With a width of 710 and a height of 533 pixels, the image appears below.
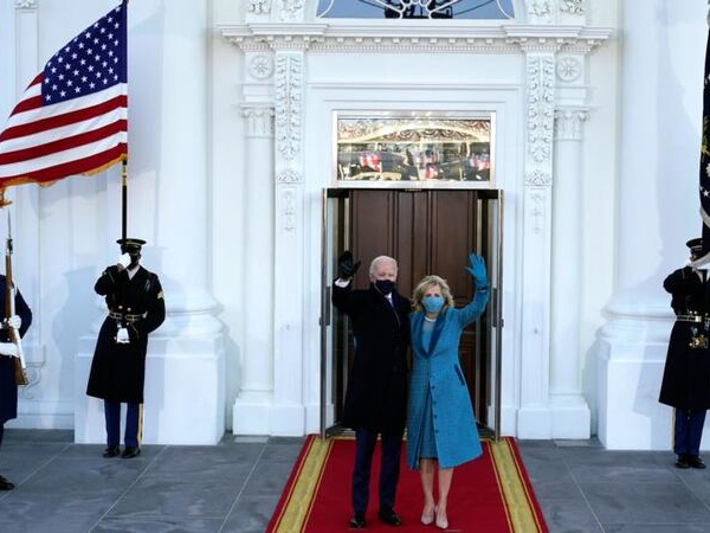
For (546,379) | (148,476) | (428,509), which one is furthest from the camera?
(546,379)

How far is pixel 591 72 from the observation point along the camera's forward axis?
28.2ft

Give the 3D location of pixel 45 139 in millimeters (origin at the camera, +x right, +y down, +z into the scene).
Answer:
(-2408, -992, 7917)

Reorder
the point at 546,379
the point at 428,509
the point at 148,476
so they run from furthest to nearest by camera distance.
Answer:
the point at 546,379
the point at 148,476
the point at 428,509

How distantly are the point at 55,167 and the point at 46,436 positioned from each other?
233 cm

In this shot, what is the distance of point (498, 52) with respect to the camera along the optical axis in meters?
8.55

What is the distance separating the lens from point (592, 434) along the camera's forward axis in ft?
28.3

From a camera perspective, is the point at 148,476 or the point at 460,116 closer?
the point at 148,476

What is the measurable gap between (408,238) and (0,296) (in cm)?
339

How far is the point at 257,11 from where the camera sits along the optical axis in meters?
8.52

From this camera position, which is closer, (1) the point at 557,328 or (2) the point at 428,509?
(2) the point at 428,509

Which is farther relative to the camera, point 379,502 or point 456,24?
point 456,24

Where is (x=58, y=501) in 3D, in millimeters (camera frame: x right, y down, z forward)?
(-1923, 1526, 6596)

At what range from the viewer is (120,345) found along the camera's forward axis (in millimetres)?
7779

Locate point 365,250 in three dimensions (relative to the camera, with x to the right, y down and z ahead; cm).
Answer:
(9, -14, 871)

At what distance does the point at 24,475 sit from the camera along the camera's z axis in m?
7.27

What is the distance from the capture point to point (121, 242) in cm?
777

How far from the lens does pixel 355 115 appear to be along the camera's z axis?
28.3 ft

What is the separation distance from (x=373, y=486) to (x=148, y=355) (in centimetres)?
232

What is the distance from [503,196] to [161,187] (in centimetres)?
285

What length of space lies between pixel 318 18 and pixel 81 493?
439cm

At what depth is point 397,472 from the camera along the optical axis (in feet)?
19.8

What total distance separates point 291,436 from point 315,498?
1978 mm
